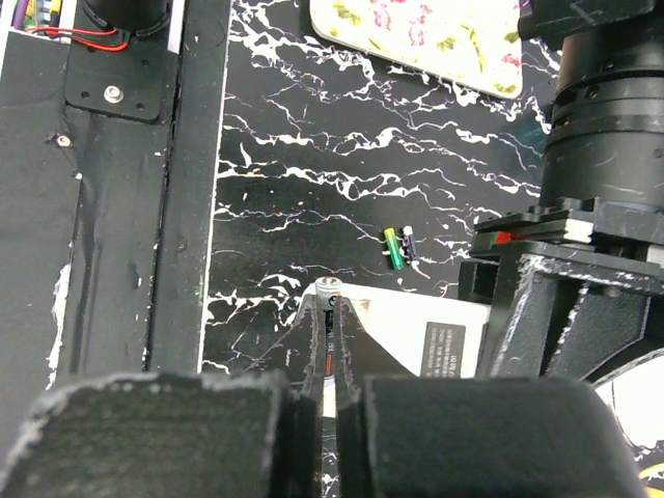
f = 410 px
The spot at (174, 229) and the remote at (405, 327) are 25.4 cm apart.
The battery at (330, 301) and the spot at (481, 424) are 10.4 cm apart.
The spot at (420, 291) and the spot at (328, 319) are 33.3 cm apart.
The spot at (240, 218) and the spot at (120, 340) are 14.0 cm apart.
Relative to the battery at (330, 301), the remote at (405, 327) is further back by 2.9 cm.
